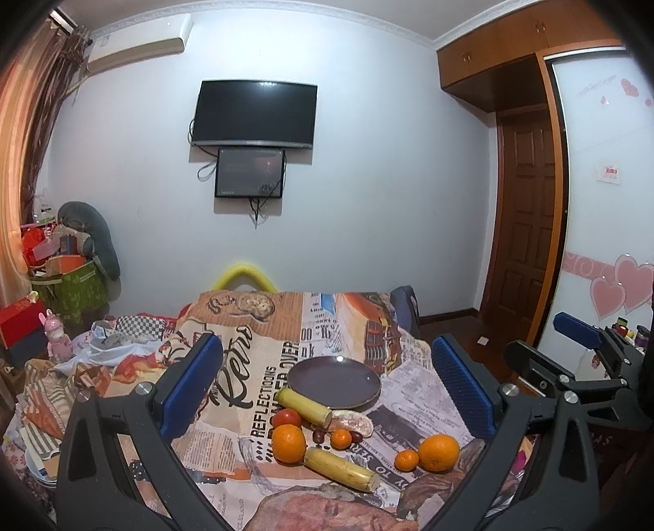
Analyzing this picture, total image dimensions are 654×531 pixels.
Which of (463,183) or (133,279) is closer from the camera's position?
(133,279)

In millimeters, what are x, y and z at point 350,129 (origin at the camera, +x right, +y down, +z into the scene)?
(153, -887, 1493)

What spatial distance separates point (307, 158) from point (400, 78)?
1.02 meters

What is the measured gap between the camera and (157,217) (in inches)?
50.19

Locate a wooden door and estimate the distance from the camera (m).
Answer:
(527,228), 1.596 m

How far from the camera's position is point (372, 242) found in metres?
1.72

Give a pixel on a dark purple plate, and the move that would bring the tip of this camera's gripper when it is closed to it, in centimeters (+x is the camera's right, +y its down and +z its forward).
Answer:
(334,380), offset (1.5, 22.3, 38.0)

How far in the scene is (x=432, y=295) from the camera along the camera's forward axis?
2008 mm

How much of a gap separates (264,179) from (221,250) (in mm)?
507

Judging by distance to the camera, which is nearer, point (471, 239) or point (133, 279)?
point (133, 279)

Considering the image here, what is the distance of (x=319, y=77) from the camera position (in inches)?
52.87

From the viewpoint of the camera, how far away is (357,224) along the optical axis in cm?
166.0

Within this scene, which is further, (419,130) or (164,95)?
(419,130)

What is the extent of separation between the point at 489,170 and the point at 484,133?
0.37 meters

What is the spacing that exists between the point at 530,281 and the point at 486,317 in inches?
24.26

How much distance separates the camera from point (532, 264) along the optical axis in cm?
155.3

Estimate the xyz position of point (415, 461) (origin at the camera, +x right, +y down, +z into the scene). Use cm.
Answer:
(13.3, 29.9, 27.2)

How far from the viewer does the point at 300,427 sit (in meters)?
0.36

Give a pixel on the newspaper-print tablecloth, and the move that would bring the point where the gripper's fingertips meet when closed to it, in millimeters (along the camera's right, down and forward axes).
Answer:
[412, 379], offset (194, 232, 378)

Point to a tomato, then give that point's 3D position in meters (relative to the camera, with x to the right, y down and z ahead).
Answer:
(286, 418), at (-0.067, 0.251, 0.348)

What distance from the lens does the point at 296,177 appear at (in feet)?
4.84
